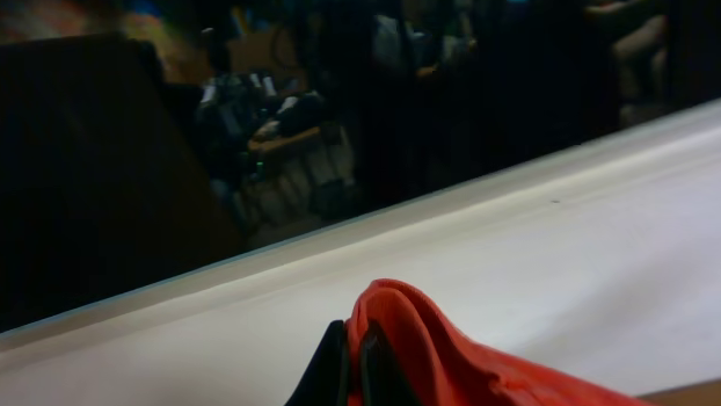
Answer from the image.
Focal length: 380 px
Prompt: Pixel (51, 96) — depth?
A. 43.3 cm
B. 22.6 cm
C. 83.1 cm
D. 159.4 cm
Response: A. 43.3 cm

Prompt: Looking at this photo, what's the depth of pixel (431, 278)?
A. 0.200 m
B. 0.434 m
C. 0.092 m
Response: B. 0.434 m

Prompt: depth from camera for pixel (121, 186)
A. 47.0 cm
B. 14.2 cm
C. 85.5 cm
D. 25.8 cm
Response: A. 47.0 cm

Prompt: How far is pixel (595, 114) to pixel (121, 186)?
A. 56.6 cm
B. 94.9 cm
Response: A. 56.6 cm

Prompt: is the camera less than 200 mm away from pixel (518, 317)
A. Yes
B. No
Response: B. No

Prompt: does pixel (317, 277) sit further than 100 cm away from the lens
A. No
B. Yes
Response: A. No

